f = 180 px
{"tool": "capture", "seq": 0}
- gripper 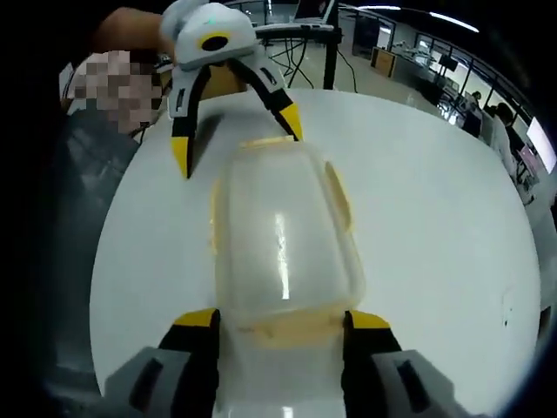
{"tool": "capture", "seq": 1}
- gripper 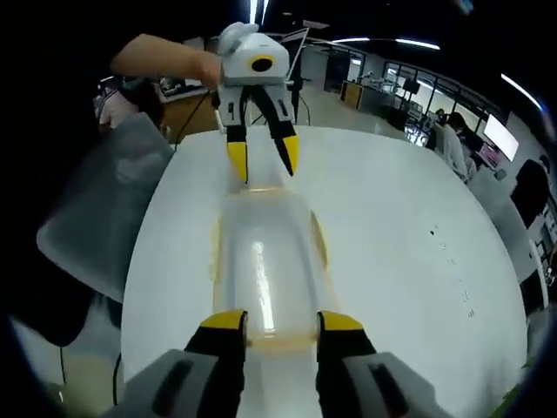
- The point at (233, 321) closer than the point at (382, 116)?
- Yes.
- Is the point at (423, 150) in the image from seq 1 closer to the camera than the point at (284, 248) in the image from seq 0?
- No.
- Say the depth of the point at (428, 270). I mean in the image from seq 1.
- Roughly 24.5 cm.
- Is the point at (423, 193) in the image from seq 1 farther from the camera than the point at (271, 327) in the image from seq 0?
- Yes.
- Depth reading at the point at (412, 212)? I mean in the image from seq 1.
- Roughly 33.6 cm.
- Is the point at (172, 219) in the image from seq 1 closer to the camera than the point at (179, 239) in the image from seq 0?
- No.
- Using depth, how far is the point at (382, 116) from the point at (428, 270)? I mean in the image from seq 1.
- Roughly 499.9 cm.
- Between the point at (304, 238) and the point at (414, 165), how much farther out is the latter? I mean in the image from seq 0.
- Roughly 5.0 cm.
